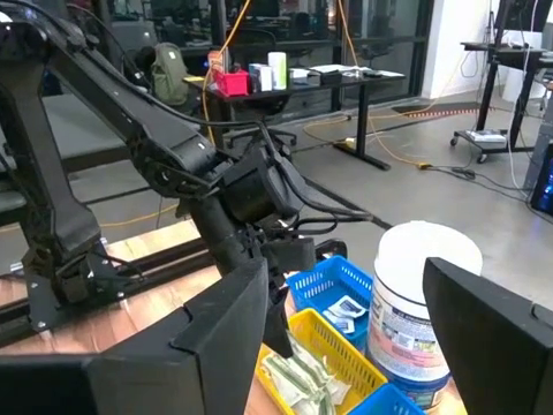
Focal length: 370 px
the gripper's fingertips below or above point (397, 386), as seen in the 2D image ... above
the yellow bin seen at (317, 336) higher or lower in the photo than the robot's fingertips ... lower
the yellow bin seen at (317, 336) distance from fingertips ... 0.435 metres
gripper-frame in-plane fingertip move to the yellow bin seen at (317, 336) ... 0.009 metres left and 0.292 metres down
